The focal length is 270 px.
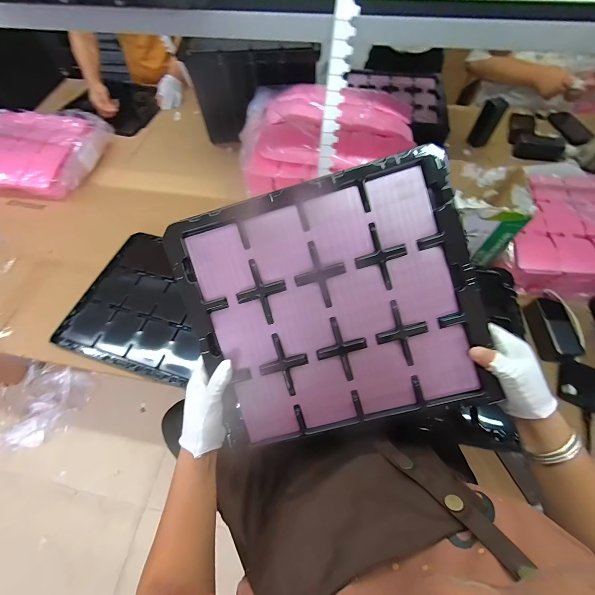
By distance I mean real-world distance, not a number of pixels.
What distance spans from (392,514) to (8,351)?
0.856 meters

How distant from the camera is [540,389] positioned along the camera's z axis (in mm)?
323

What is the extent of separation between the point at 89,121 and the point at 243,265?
98.7cm

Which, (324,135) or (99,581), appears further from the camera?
(99,581)

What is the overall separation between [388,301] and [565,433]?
0.261m

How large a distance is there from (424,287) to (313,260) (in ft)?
0.485

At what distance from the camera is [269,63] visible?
76.5cm

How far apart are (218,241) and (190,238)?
0.037 m

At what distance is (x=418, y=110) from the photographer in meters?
0.950

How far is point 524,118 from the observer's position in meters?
1.032

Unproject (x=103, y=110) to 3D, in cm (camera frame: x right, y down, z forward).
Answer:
(-71.9, -69.6, 101.7)

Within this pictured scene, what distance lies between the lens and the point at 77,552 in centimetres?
101.9

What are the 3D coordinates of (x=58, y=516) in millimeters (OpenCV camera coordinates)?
(-911, 834, 1043)

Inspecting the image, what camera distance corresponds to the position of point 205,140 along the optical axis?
1.019m

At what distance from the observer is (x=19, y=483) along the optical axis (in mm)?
1084

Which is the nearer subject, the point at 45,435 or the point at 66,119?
the point at 66,119

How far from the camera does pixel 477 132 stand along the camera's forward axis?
937 mm

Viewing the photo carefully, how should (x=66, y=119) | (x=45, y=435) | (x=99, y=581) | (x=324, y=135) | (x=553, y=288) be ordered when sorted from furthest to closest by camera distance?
(x=45, y=435) > (x=99, y=581) > (x=66, y=119) > (x=553, y=288) > (x=324, y=135)

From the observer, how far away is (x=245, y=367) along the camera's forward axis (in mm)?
382

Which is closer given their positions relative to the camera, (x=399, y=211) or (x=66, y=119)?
(x=399, y=211)

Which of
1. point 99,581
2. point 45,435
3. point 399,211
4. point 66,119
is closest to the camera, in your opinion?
point 399,211

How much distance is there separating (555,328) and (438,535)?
549mm

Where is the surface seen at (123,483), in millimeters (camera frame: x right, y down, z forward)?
(-718, 767, 1130)
